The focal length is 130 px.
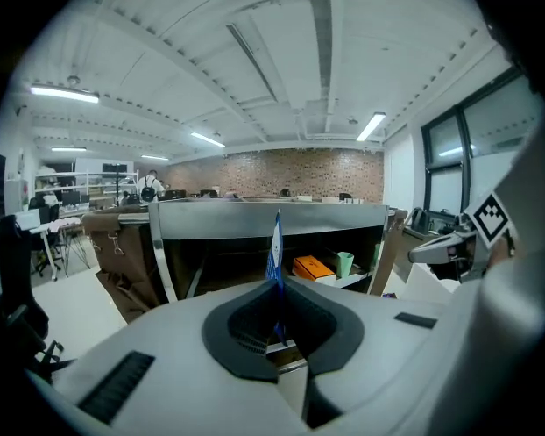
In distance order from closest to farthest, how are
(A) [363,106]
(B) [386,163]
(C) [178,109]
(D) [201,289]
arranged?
(D) [201,289] → (A) [363,106] → (C) [178,109] → (B) [386,163]

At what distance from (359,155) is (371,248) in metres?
3.774

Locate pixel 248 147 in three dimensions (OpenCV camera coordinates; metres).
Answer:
(-0.756, -2.177, 3.776)

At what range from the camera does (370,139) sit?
269.3cm

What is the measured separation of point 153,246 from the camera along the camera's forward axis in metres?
0.230

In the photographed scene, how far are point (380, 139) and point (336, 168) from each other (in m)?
1.491

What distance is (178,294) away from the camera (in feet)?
0.930

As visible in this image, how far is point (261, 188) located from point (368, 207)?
3.631 meters

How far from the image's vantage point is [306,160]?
3464 millimetres

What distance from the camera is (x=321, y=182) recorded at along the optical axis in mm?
3451

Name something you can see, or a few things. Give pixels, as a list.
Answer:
- thin blue coffee packet (274, 241)

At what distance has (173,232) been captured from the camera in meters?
0.240

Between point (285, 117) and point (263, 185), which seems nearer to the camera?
point (285, 117)

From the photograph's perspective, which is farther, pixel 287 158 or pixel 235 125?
pixel 287 158

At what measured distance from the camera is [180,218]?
239 mm

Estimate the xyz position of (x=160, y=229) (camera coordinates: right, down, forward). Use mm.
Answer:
(-235, 25, 231)

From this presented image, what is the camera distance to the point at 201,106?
1990mm

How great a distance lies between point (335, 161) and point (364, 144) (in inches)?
39.78
